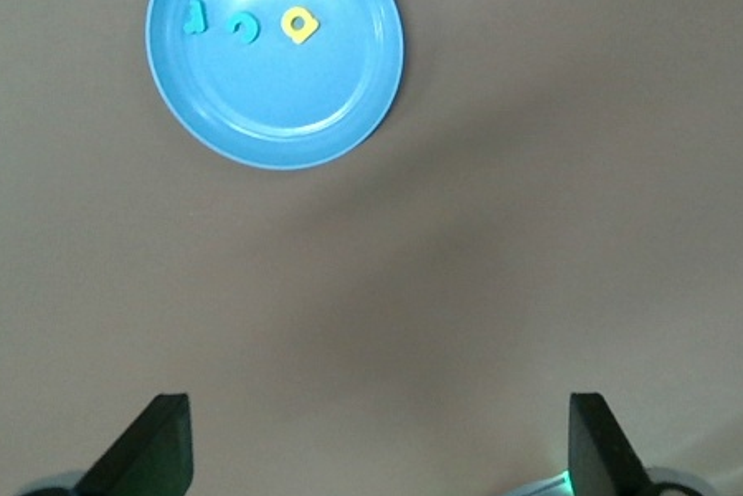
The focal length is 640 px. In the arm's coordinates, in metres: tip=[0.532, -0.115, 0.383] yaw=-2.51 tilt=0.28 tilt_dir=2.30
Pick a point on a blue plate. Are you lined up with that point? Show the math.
Blue plate: at (276, 91)
Spot straight below the gripper: (396, 77)
Error right in the picture ≈ -0.098 m
Error up in the picture ≈ -0.012 m
Picture right, in the arm's axes = (cos(yaw), sin(yaw)) = (cos(-2.51), sin(-2.51)) = (-0.807, -0.590)
Picture up, in the arm's axes = (-sin(yaw), cos(yaw)) = (0.590, -0.807)
Move = error right * picture right + error up * picture up = -0.098 * (-0.807, -0.590) + (-0.012) * (0.590, -0.807) = (0.072, 0.068) m
Target = tip + move = (0.532, -0.115) + (0.072, 0.068) = (0.604, -0.047) m
Length of the move = sqrt(0.072^2 + 0.068^2) = 0.099 m
Lined up (within 0.02 m)? 0.099 >= 0.02, so no
